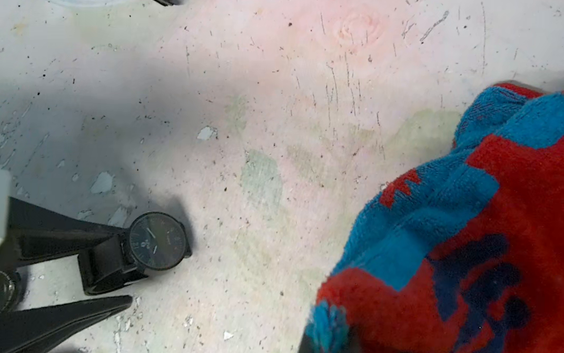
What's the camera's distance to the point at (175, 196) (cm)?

29.0 centimetres.

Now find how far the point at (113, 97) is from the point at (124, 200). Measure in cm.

9.4 centimetres.

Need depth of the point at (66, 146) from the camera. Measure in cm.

34.5 centimetres.

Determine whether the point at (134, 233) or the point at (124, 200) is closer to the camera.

The point at (134, 233).

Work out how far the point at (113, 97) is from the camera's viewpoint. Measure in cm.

33.7 centimetres.

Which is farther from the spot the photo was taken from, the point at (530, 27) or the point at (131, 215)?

The point at (131, 215).

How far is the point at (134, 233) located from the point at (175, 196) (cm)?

4.2 centimetres.

